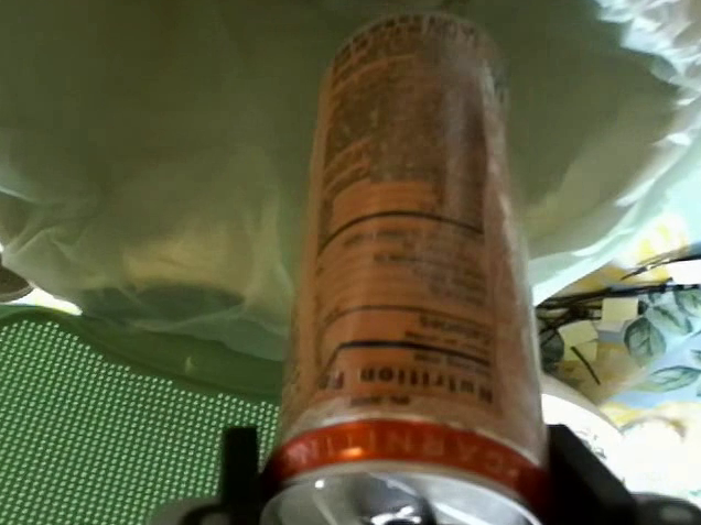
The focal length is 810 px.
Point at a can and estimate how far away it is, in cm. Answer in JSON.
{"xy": [411, 258], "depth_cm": 15.5}
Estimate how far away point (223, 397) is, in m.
0.335
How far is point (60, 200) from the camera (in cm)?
32.1
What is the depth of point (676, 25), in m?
0.226
